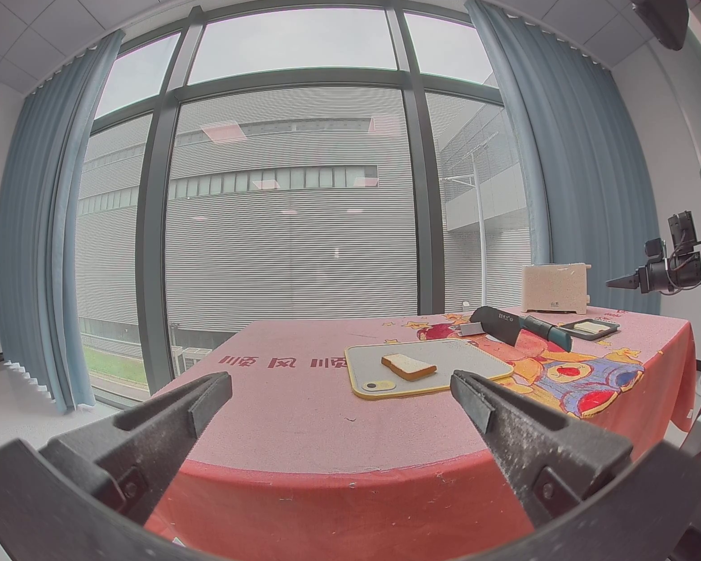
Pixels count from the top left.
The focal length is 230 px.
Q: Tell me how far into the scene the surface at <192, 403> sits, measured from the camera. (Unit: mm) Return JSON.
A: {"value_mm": 71}
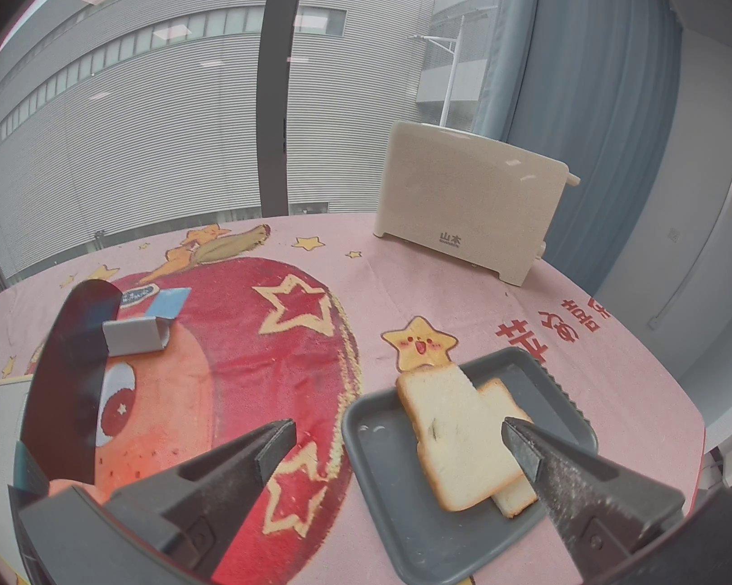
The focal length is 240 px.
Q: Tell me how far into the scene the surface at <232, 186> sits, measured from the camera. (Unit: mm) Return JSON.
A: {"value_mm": 649}
